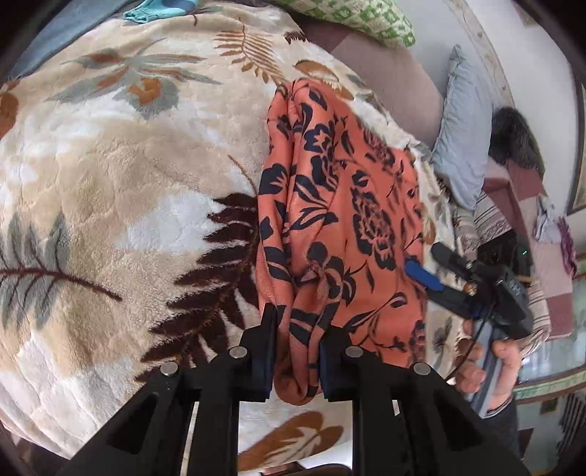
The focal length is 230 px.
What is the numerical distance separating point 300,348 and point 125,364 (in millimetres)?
94

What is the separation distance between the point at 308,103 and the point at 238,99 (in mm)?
89

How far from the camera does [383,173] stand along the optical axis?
220 millimetres

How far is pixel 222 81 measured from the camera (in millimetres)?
174

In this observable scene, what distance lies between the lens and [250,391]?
0.066 metres

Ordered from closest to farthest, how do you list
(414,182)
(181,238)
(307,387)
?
(307,387) < (181,238) < (414,182)

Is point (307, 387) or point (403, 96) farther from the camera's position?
point (403, 96)

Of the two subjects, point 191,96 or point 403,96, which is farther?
point 403,96

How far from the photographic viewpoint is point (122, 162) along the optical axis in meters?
0.094

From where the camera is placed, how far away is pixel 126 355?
0.085 m

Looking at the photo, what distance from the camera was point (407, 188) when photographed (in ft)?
0.848

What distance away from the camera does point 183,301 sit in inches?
4.50

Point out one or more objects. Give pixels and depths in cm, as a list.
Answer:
- grey pillow (461,128): 47.2 cm
- beige leaf-patterned blanket (110,183): 9.0 cm

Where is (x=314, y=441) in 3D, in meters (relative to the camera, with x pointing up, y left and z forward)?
(-0.178, -0.021, 0.155)

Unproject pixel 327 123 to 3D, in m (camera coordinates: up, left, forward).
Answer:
(0.090, -0.025, 0.139)

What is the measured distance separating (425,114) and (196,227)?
28.77 inches

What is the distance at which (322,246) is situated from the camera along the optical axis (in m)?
0.120

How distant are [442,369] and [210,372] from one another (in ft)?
1.702
